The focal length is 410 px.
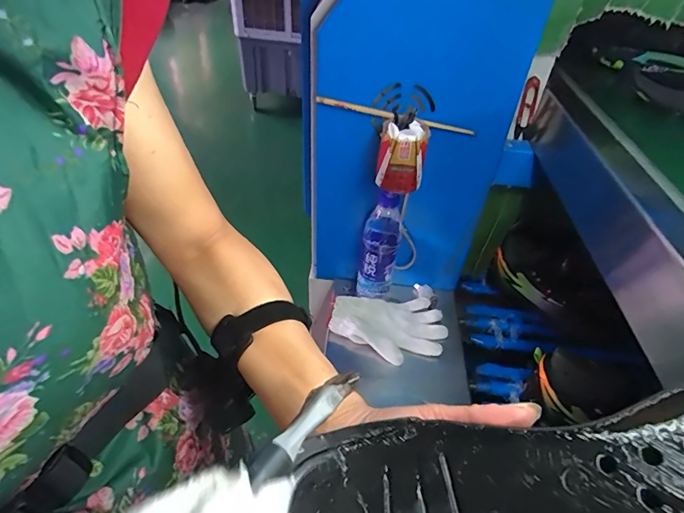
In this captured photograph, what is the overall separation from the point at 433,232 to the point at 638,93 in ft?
1.164

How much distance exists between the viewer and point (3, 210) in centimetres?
16.6

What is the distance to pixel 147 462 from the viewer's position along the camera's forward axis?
0.306 meters

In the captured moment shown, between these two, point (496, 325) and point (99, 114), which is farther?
point (496, 325)

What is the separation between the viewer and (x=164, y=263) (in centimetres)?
36.8

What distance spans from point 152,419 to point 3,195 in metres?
0.219

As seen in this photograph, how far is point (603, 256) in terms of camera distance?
16.06 inches

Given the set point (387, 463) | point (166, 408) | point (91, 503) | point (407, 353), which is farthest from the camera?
point (407, 353)

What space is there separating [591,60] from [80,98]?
772mm

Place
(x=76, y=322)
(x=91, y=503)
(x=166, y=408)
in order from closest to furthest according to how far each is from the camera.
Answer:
(x=76, y=322), (x=91, y=503), (x=166, y=408)

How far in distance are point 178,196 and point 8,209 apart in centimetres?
14.5

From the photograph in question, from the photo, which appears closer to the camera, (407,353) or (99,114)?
(99,114)

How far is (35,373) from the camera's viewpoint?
185 millimetres

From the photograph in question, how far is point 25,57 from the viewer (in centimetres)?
16.7

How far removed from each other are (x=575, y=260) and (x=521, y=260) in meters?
0.091

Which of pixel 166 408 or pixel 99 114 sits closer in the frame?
pixel 99 114

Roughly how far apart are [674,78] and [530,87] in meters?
0.194

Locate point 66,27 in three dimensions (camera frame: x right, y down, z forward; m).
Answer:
(-0.117, -0.097, 0.176)

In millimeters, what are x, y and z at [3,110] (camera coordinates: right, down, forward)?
(-139, -60, 171)

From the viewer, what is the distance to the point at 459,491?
0.206 meters

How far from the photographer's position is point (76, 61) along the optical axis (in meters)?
0.183

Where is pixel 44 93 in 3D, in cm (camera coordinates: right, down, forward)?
(-12.8, -7.0, 17.8)

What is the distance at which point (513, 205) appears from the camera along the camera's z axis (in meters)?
0.725
